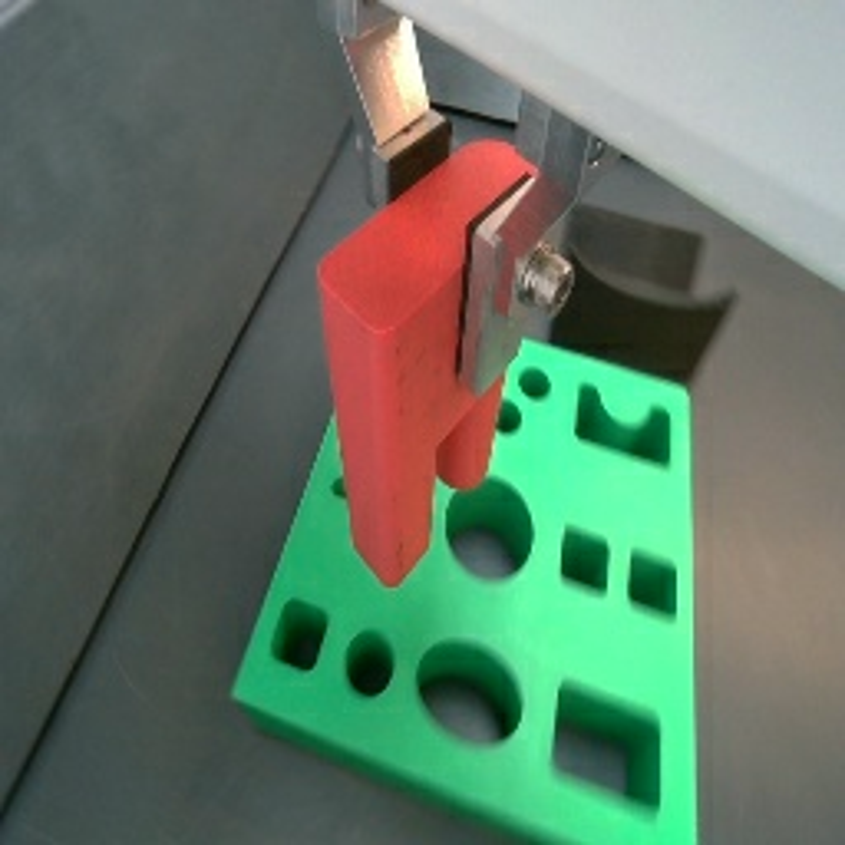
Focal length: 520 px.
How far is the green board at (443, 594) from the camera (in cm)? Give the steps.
Actual size ≈ 23.7 cm
Opposite edges: (269, 594), (691, 594)
Apparent size = 691 - 269 = 422 px
Depth = focal length × actual size / apparent size = 520 × 23.7 / 422 = 29.2 cm
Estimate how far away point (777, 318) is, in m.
0.46
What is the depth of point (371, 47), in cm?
12.1
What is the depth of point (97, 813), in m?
0.28
